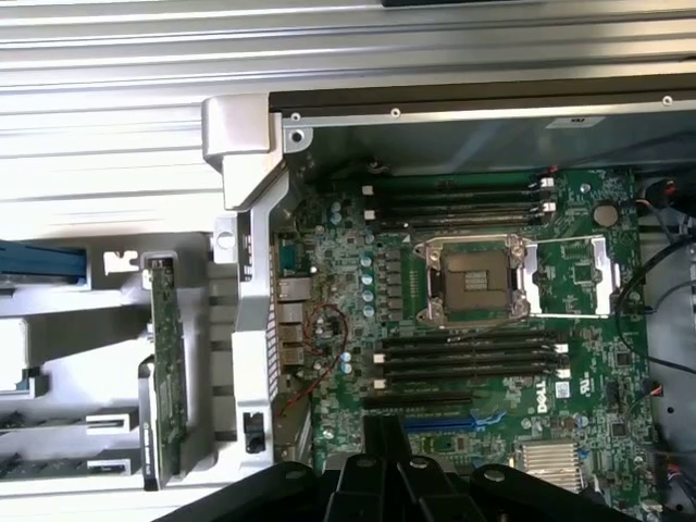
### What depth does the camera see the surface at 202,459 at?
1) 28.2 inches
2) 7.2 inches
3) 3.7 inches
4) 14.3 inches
4) 14.3 inches

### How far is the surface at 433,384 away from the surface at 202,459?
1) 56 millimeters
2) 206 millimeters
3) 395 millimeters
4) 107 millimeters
2) 206 millimeters

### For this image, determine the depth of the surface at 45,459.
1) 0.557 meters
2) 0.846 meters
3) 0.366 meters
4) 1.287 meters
3) 0.366 meters

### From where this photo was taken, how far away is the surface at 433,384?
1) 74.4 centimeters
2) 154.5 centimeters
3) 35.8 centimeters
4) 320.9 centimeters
3) 35.8 centimeters

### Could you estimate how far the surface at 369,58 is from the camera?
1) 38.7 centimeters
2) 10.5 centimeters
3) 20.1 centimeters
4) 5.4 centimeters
1) 38.7 centimeters

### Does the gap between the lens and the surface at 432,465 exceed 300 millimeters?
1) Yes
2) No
2) No

